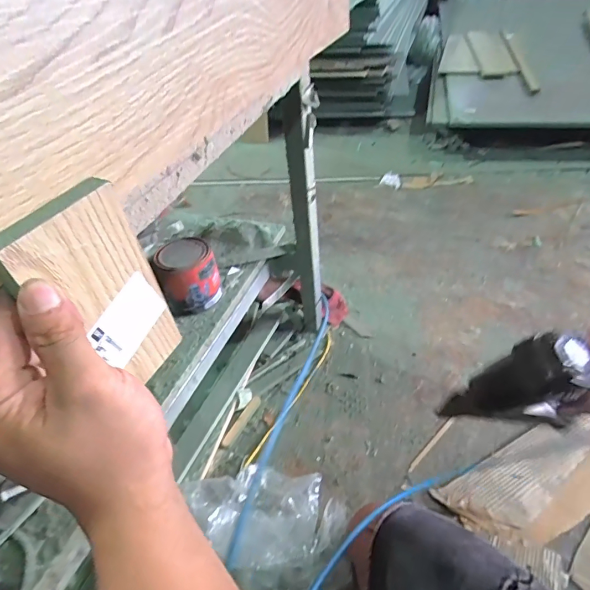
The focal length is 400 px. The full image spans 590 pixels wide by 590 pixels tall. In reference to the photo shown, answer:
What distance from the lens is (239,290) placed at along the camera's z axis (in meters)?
0.87

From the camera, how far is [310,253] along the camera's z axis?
954 millimetres

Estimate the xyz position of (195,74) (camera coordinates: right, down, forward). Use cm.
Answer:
(-7.2, -16.0, 29.4)

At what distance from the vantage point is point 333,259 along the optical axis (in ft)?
4.44

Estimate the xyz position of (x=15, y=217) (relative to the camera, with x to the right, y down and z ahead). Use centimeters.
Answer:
(-13.9, -3.9, 20.2)

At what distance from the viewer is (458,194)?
5.459 feet

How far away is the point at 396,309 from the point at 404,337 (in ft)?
0.39

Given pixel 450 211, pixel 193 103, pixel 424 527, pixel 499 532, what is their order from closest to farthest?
pixel 193 103 → pixel 424 527 → pixel 499 532 → pixel 450 211

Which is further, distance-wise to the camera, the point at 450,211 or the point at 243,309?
the point at 450,211

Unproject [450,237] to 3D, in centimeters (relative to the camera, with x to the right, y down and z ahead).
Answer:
(54.5, -20.0, 141.6)

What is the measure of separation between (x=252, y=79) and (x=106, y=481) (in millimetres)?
331

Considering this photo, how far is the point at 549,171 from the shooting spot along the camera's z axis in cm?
168.8

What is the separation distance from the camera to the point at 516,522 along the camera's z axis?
2.495 feet

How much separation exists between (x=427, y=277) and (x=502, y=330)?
0.971 ft

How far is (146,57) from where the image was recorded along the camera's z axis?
251mm

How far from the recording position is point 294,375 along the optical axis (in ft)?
3.40

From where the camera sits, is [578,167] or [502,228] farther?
[578,167]

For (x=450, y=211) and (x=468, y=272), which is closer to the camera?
(x=468, y=272)

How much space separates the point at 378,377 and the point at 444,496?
306mm

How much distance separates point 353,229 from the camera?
4.911 ft

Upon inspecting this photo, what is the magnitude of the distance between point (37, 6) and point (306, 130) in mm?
594

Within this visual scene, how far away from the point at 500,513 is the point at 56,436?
0.85 m

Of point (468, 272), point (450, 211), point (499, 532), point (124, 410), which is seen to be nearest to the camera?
point (124, 410)
